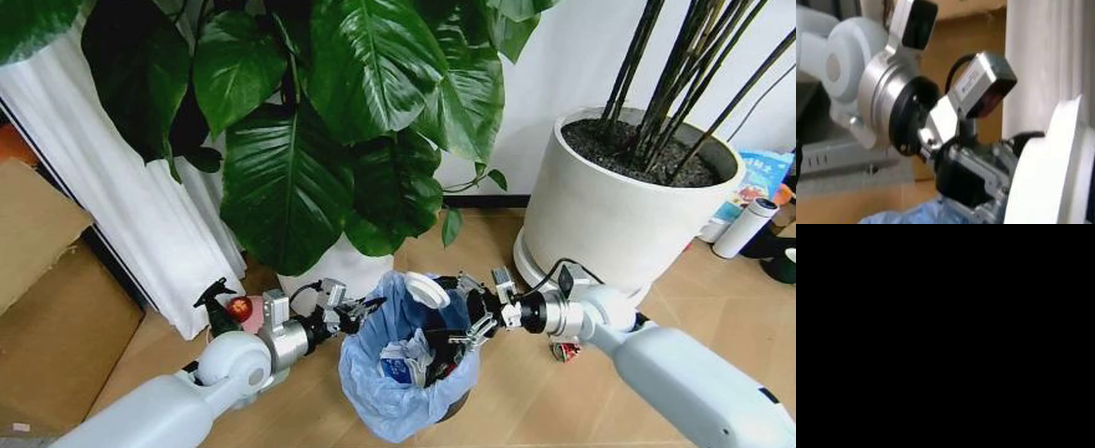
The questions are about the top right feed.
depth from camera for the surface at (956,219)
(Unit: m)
0.270 m.
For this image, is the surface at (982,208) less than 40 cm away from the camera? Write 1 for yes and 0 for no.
1
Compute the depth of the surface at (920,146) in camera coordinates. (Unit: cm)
30.7 cm.
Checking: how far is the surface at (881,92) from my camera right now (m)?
0.328 m.
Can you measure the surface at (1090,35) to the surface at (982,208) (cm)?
50.1 cm.
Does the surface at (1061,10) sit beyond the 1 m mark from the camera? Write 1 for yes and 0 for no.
0
